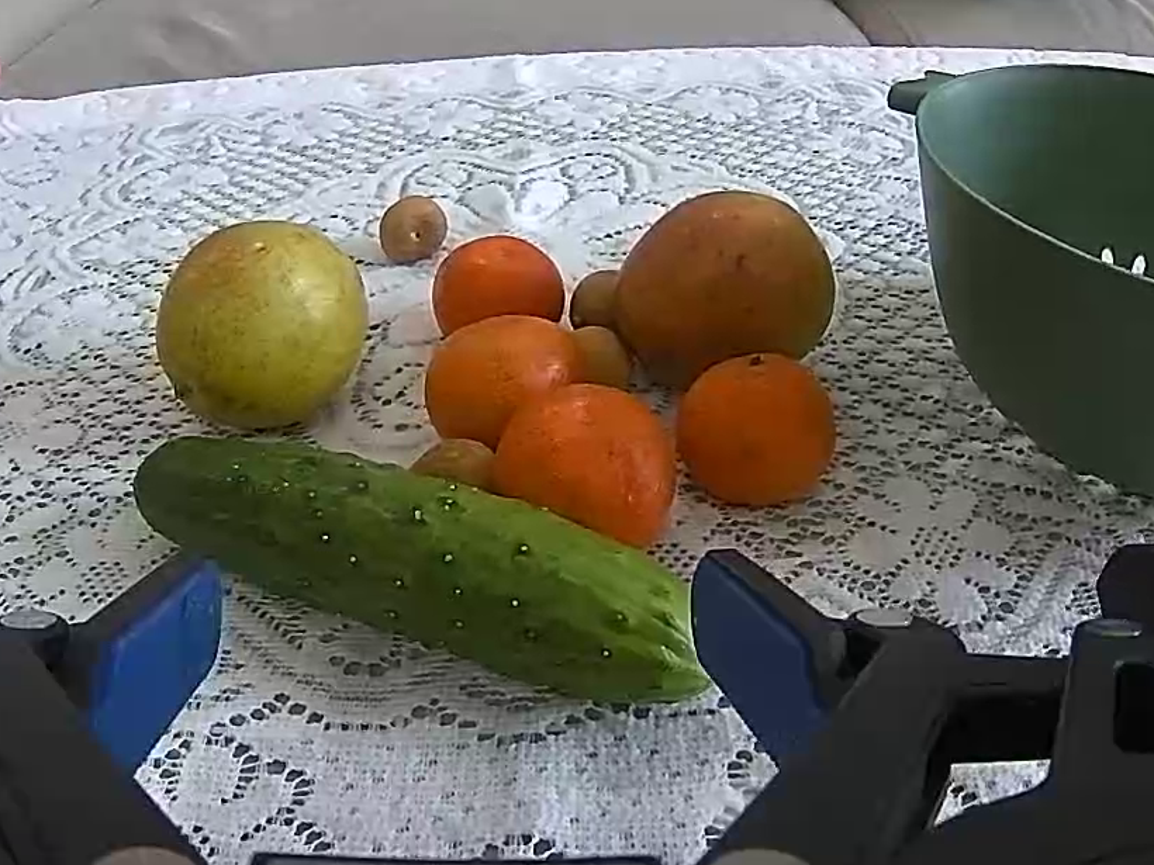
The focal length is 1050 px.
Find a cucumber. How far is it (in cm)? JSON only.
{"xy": [484, 577], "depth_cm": 22.4}
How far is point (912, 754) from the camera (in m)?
0.073
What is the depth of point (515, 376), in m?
0.291
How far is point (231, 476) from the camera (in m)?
0.260
